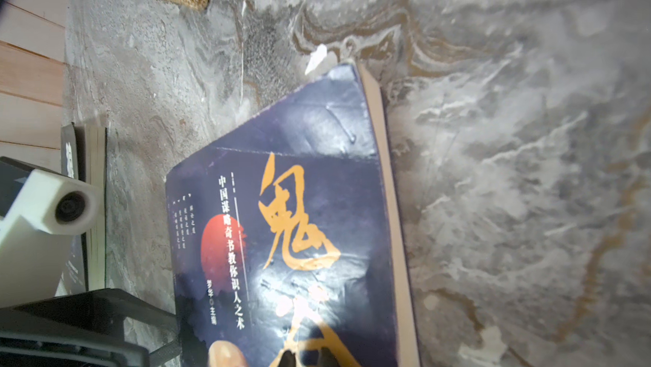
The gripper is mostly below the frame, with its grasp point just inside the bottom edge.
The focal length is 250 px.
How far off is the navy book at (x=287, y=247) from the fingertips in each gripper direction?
left: 1.0cm / up: 3.6cm / forward: 2.0cm
